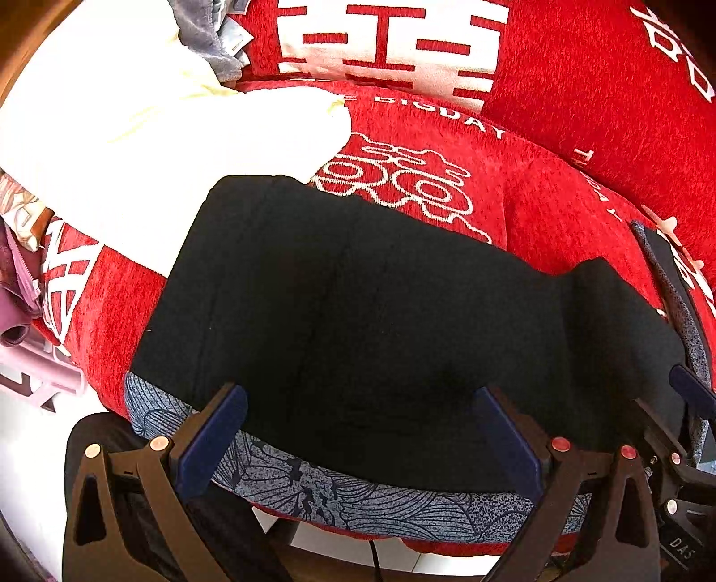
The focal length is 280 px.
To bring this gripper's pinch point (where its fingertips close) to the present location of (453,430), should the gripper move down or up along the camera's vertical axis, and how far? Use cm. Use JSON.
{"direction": "down", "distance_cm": 2.8}

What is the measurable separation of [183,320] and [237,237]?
0.055 metres

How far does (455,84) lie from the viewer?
0.296 m

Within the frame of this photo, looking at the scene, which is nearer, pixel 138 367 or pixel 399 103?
pixel 138 367

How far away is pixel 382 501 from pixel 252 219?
164mm

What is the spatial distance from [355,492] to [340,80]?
52.4 cm

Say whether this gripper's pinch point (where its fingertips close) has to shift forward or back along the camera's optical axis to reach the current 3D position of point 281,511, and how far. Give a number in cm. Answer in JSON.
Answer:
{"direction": "back", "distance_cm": 2.6}

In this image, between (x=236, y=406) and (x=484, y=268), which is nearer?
(x=236, y=406)

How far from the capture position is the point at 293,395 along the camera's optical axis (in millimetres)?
122

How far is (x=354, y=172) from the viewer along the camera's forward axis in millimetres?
213

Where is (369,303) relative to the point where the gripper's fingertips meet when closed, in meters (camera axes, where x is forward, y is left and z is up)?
(0.005, -0.005, 0.036)

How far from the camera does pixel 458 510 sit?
107 mm

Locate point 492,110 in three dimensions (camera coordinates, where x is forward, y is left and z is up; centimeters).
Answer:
(30.9, -20.4, 30.0)

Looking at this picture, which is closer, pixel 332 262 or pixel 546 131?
pixel 332 262

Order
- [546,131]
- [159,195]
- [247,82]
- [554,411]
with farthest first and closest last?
[247,82], [546,131], [159,195], [554,411]

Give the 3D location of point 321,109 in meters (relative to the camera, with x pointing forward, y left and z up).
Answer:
(0.240, 0.042, 0.211)

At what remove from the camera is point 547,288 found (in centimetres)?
16.0

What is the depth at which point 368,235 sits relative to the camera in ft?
0.487

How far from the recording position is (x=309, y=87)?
25.0 cm

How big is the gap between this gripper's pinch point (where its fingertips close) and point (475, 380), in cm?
6.0

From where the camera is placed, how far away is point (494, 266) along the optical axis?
158 millimetres

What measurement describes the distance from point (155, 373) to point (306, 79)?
1.601 feet

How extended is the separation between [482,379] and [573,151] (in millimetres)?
427

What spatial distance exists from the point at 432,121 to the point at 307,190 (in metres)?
0.249

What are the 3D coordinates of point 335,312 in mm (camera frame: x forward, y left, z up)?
(132, 12, -3)

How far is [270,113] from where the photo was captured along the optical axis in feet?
0.768

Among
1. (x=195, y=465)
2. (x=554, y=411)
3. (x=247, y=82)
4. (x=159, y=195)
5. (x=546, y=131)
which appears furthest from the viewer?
(x=247, y=82)
